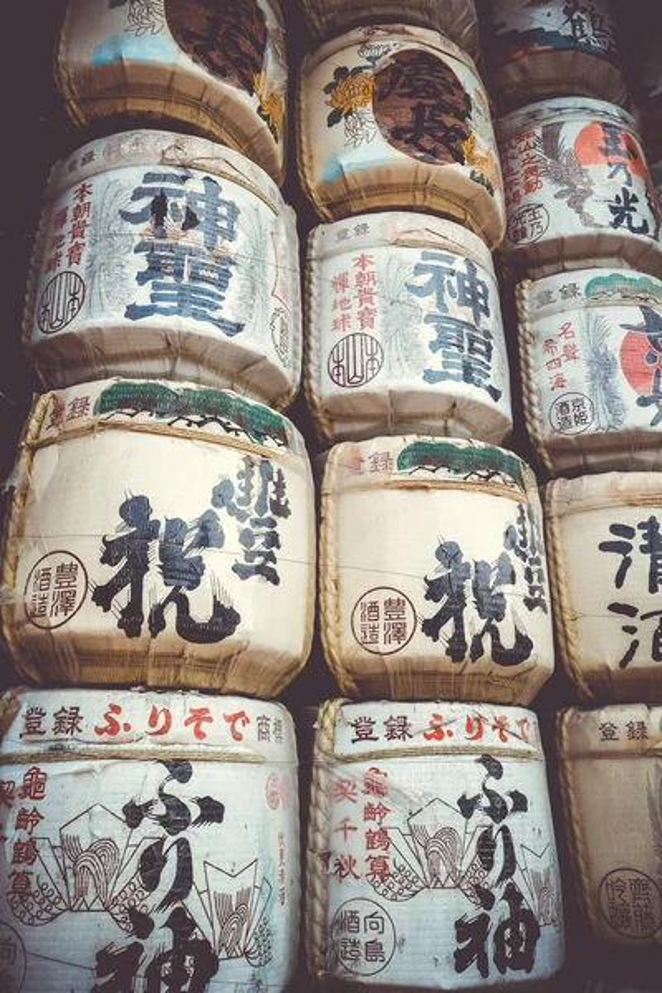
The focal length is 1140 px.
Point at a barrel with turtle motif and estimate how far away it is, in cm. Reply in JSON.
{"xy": [431, 849], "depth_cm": 210.2}
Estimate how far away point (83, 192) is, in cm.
242.3
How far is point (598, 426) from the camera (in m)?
2.635
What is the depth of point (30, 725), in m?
2.014
